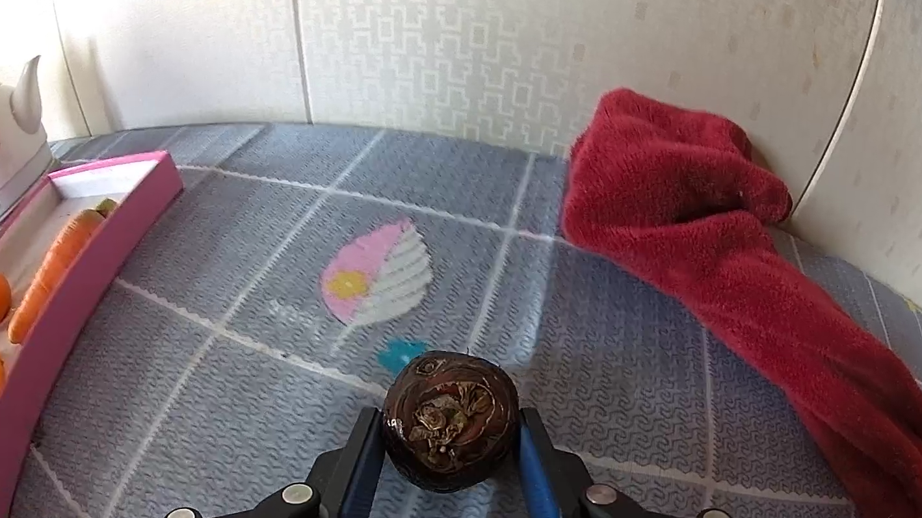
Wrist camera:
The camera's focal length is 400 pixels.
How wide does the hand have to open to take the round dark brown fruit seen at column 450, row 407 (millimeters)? 38 millimeters
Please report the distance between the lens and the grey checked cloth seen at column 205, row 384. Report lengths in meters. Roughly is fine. 0.14 meters
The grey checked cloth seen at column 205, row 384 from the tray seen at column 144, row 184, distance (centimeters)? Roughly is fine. 14 centimeters
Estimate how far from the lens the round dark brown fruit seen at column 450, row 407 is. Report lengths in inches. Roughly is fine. 4 inches
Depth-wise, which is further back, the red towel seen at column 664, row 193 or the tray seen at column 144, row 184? the tray
